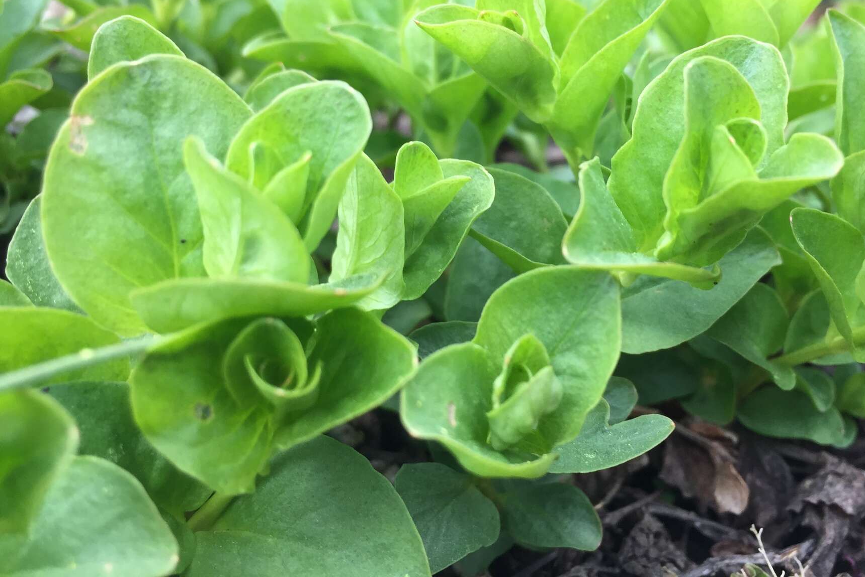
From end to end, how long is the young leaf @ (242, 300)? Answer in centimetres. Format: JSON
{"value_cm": 2.2}
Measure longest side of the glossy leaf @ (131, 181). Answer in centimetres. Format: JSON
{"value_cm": 2.6}
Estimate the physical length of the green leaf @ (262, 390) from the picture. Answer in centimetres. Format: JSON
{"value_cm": 2.6}
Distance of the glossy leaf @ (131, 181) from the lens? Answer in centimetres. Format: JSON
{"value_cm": 11.9}
